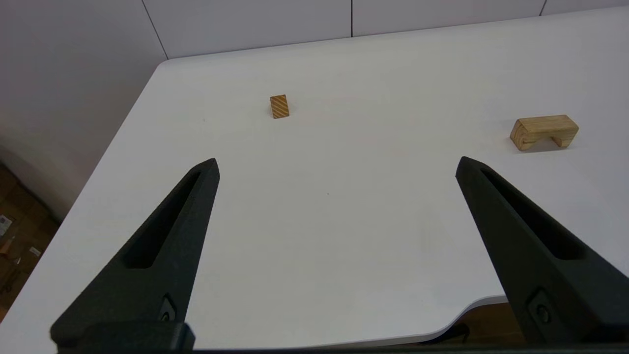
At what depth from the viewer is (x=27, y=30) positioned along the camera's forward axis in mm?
619

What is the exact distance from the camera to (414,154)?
40.9 centimetres

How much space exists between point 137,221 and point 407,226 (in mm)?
306

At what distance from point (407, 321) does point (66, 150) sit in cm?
98.1

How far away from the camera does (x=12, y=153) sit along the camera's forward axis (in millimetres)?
855

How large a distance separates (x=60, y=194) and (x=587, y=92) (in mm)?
1332

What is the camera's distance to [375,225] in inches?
13.33

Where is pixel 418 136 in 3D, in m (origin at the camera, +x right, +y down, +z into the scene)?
(0.137, -0.061, 0.434)

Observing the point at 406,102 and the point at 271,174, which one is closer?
the point at 271,174

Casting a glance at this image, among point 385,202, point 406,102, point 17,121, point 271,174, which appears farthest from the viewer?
point 17,121

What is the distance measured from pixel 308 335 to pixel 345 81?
0.418 m

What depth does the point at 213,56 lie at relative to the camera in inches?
26.02

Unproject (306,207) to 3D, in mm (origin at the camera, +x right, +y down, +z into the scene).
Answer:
(-14, 30, 364)

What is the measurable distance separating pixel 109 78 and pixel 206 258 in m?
0.598

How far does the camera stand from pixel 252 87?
559 millimetres

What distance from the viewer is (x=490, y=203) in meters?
0.101

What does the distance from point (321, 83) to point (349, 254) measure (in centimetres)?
33.5

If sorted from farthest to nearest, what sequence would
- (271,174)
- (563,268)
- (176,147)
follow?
(176,147)
(271,174)
(563,268)

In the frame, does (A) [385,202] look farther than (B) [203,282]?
Yes

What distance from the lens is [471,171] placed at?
11.3 cm

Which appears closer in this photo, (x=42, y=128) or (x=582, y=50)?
(x=582, y=50)

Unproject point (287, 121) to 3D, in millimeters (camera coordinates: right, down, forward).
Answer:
(-48, -90, 480)

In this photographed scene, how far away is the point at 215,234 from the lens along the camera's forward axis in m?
0.347
